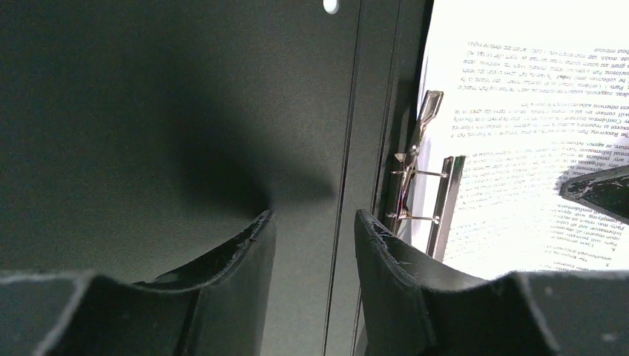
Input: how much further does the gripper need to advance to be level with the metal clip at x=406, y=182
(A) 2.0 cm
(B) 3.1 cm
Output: B
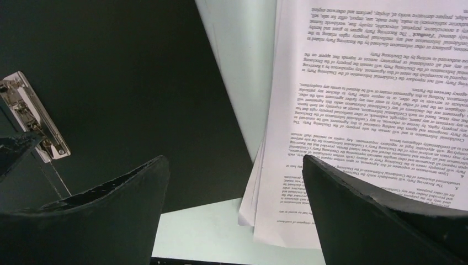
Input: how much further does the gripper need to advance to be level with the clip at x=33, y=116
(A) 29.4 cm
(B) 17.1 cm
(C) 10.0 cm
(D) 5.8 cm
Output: C
